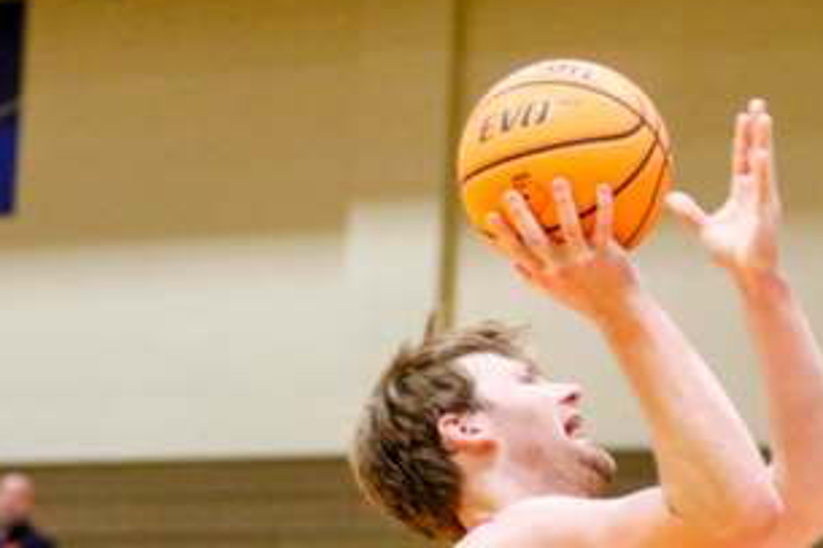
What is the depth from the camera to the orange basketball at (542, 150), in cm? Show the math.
Edges: (455, 159), (672, 158)
Actual size across the line of sight ≈ 30.7 cm
Size in pixels = √((672 − 455)² + (159 − 158)²) = 217 px
Focal length ≈ 3580 px
Distance from the camera = focal length × actual size ÷ size in pixels = 3580 × 30.7 ÷ 217 = 506.5 cm
